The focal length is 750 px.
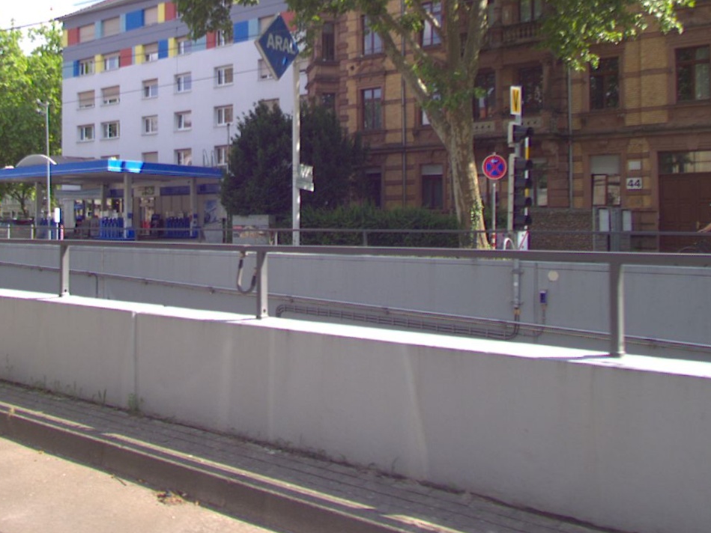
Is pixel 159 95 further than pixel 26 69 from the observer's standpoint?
No

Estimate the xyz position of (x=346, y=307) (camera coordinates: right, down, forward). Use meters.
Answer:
(-0.20, 0.69, 13.46)

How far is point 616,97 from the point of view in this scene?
35813mm

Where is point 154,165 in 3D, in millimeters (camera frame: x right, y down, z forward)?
(-15637, -7644, 56323)

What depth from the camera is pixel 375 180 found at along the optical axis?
35.9 m

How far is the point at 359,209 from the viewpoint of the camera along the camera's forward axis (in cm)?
2933

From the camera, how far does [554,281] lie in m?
11.6

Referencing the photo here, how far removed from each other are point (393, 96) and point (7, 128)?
46483 millimetres

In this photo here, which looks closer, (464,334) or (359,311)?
(464,334)

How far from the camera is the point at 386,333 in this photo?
13.1 metres

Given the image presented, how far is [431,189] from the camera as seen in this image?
3479cm

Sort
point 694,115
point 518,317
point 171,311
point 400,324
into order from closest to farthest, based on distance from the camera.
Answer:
point 518,317
point 400,324
point 171,311
point 694,115

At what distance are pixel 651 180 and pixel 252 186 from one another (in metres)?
15.1

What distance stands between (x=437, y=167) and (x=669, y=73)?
378 inches

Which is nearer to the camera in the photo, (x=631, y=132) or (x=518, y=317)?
(x=518, y=317)

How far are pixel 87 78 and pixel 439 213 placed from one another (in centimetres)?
4273

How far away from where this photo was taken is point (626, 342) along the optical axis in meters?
11.2

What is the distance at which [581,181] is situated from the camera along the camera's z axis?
31236 millimetres

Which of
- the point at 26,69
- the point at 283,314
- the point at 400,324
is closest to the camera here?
the point at 400,324

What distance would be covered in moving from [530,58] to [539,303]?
828 inches

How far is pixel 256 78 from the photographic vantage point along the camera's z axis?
50427 millimetres

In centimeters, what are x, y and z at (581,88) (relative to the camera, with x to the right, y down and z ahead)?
(869, -685, 3094)

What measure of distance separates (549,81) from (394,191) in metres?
9.24
